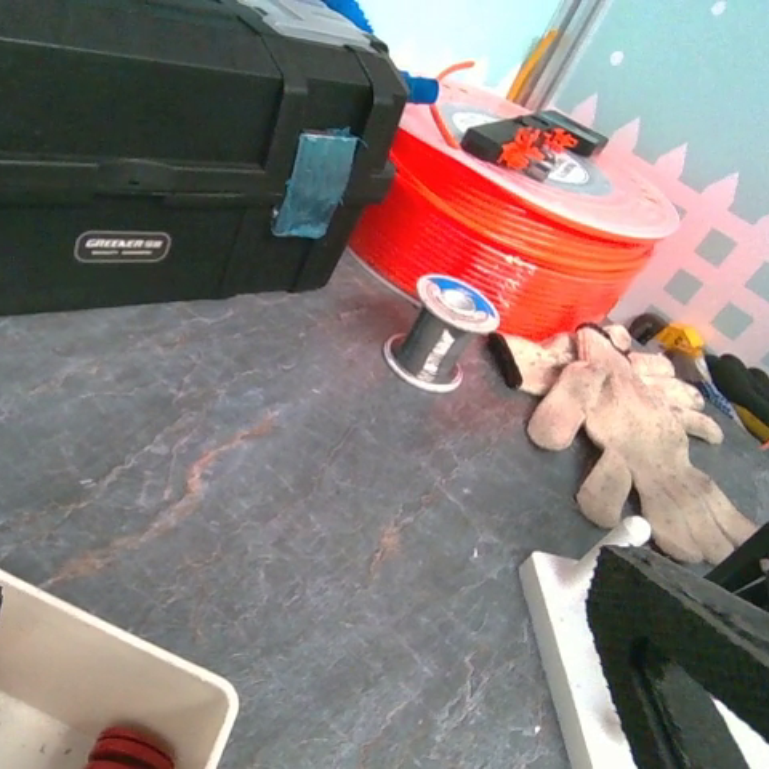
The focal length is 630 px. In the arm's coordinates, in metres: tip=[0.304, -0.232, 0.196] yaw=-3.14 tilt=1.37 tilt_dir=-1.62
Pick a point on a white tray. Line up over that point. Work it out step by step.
White tray: at (66, 676)
Where the gripper would land: below the picture
Offset right in the picture ≈ -0.045 m
Offset up in the picture ≈ 0.054 m
Picture right, in the arm's axes = (cos(yaw), sin(yaw)) = (cos(-3.14), sin(-3.14)) = (-1.000, -0.002)
Picture up, in the arm's axes = (-sin(yaw), cos(yaw)) = (0.002, -1.000)
Move = offset right × picture right + offset up × picture up = -0.045 × (-1.000, -0.002) + 0.054 × (0.002, -1.000) = (0.045, -0.054) m
Goal = tip + move = (0.304, -0.232) + (0.045, -0.054) = (0.349, -0.286) m
Length of the move = √(0.045² + (-0.054)²) = 0.070 m
Lined up already (within 0.02 m)? 0.070 ≥ 0.02, so no
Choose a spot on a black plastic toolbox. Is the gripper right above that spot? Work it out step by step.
Black plastic toolbox: at (112, 143)
Where the gripper would land: below the picture
Offset right in the picture ≈ -0.097 m
Offset up in the picture ≈ 0.292 m
Picture right, in the arm's axes = (cos(yaw), sin(yaw)) = (cos(-3.14), sin(-3.14)) = (-1.000, -0.002)
Picture up, in the arm's axes = (-sin(yaw), cos(yaw)) = (0.002, -1.000)
Move = offset right × picture right + offset up × picture up = -0.097 × (-1.000, -0.002) + 0.292 × (0.002, -1.000) = (0.098, -0.292) m
Goal = tip + move = (0.304, -0.232) + (0.098, -0.292) = (0.402, -0.524) m
Length of the move = √(0.098² + (-0.292)²) = 0.308 m
Lined up (within 0.02 m)? 0.308 ≥ 0.02, so no
